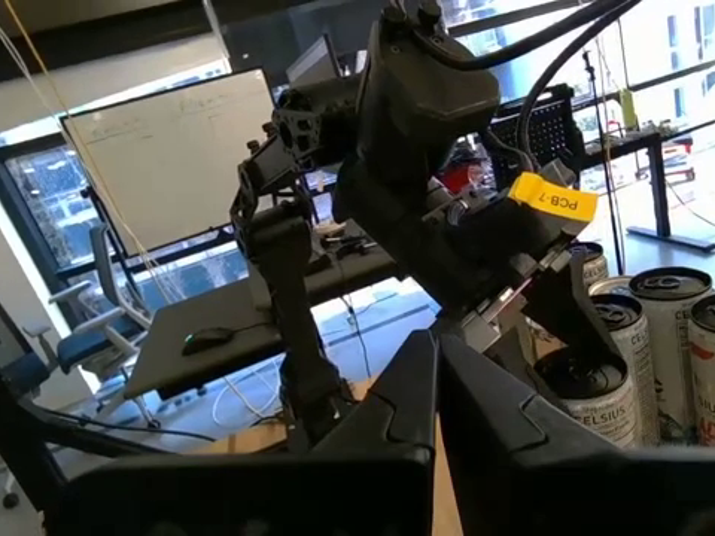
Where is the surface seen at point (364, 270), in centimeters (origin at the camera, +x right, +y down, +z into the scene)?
(1.9, 0.5, 114.9)

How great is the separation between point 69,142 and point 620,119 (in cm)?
345.6

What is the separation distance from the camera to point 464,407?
7.7 cm

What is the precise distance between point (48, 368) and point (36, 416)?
8.679 feet

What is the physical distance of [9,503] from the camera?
8.618 feet

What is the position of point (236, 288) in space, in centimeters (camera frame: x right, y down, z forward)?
(-38.6, 6.5, 159.8)

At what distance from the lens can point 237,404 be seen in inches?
109.34

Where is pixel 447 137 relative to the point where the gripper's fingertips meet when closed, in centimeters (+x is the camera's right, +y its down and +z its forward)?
(2.7, -8.6, 14.1)

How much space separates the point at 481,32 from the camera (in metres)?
3.44

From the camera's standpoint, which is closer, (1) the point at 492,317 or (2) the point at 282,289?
(1) the point at 492,317

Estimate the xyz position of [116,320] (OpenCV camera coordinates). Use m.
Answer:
(-1.354, 0.300, 2.854)

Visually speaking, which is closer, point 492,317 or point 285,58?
point 492,317

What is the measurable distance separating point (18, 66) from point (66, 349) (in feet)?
5.87

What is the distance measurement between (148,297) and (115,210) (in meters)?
0.60

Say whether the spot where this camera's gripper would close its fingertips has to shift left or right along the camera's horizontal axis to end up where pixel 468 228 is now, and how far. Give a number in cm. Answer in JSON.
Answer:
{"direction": "right", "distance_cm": 4.4}

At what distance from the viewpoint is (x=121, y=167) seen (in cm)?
309.2

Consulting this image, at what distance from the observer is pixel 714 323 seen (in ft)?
0.90

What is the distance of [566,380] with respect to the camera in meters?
0.30

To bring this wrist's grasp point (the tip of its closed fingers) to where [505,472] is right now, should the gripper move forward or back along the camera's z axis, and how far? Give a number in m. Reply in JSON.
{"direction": "back", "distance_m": 0.049}

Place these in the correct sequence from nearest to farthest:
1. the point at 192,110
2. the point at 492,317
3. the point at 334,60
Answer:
the point at 492,317, the point at 334,60, the point at 192,110

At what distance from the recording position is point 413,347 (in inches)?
3.68

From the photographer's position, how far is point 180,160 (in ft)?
10.32

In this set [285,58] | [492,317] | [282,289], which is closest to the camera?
[492,317]

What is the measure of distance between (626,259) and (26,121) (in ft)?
12.90

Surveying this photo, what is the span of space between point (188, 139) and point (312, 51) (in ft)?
7.19

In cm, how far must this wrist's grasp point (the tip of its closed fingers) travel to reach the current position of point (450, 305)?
18.3

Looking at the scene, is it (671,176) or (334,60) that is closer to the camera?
(334,60)
